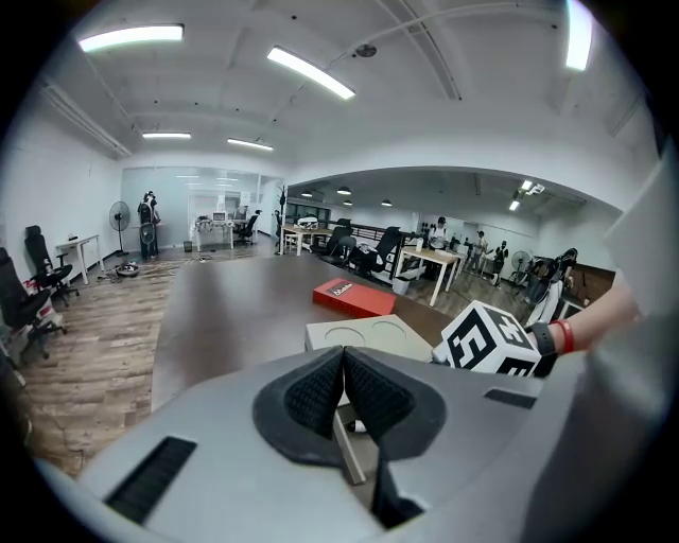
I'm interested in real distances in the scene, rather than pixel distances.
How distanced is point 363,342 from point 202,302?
18.48 inches

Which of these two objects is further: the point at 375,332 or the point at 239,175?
the point at 239,175

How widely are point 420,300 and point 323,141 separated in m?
4.277

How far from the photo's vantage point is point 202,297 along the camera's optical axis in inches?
16.21

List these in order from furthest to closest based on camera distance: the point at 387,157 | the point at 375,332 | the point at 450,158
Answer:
the point at 387,157, the point at 450,158, the point at 375,332

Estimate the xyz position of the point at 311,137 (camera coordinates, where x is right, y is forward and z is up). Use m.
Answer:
(-0.801, 3.687, 3.779)

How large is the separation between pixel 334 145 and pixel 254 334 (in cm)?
419.3

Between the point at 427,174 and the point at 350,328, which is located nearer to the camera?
the point at 350,328

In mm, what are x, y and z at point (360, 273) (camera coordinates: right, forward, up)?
(359, 2799, -33)

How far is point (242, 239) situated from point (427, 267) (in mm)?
5417

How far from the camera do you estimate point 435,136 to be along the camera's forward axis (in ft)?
5.723

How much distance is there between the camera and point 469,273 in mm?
4601

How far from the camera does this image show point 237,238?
449.9 centimetres

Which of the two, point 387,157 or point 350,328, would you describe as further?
point 387,157

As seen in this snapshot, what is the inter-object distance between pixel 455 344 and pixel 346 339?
0.197 meters

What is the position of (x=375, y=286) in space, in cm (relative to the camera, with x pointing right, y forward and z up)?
(16.1, 71.7, -7.2)

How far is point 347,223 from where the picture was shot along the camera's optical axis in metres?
3.180

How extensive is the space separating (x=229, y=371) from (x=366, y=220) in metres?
5.524

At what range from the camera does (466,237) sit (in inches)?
179.06

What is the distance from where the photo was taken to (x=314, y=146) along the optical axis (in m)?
3.662

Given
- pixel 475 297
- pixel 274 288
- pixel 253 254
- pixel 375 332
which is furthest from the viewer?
pixel 253 254

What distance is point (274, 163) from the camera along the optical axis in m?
4.214

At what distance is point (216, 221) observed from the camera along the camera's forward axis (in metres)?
3.235
